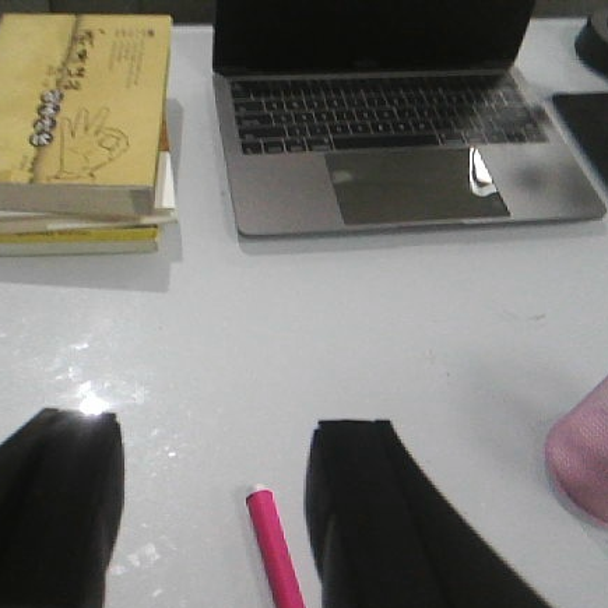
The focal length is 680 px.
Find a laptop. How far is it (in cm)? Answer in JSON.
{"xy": [373, 115], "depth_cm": 61.4}
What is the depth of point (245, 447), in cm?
42.9
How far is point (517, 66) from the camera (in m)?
0.69
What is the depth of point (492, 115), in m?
0.62
